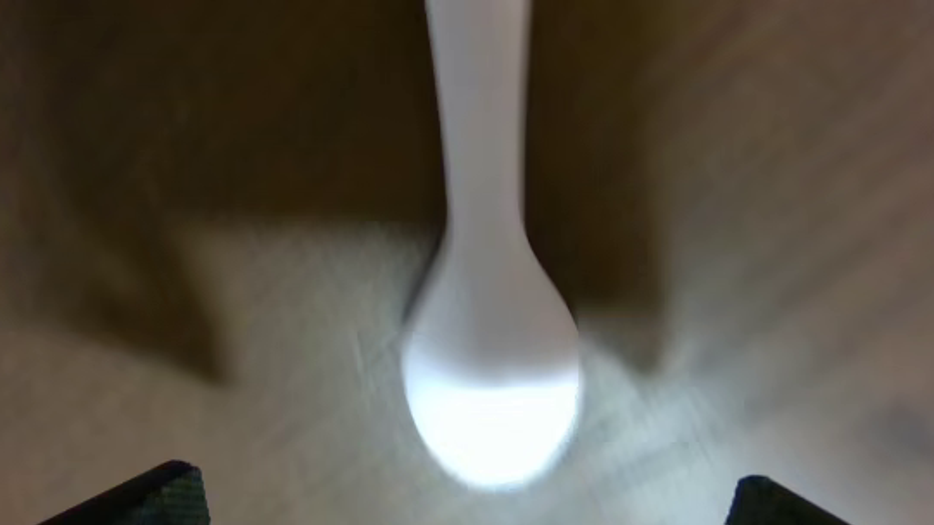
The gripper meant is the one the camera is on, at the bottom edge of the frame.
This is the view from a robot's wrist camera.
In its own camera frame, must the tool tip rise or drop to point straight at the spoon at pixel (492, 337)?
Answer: Up
